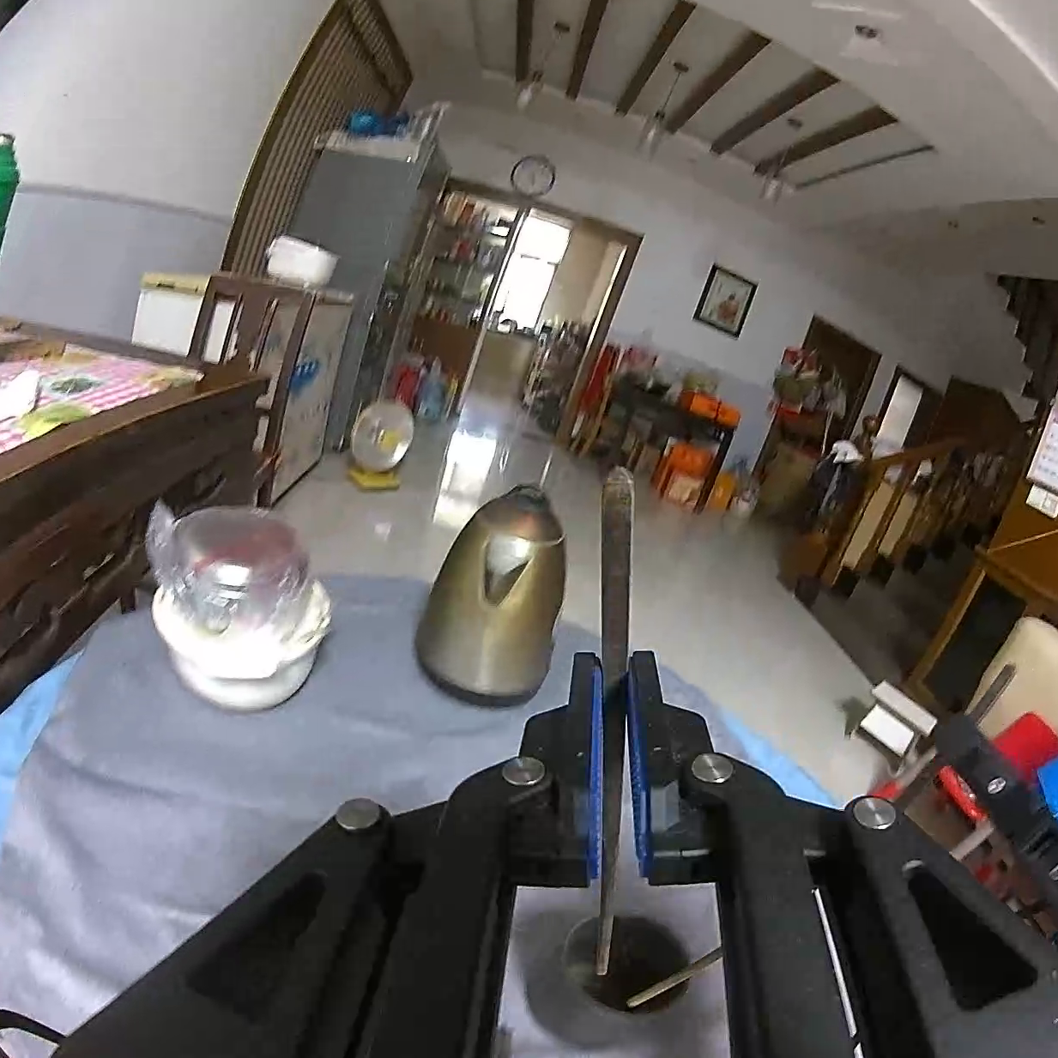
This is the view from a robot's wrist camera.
[request] From this vantage point, how far off is the white bowl at [298, 262]? Report lengths in inches.
[reply] 66.1
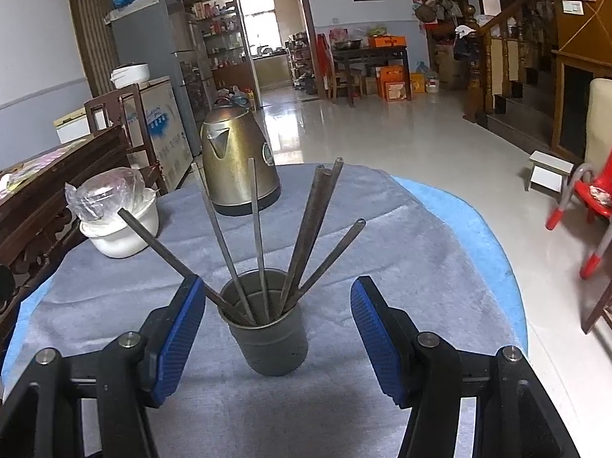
[request] From this vantage point, how far off is the grey utensil holder? Report lengths in inches.
[reply] 10.6
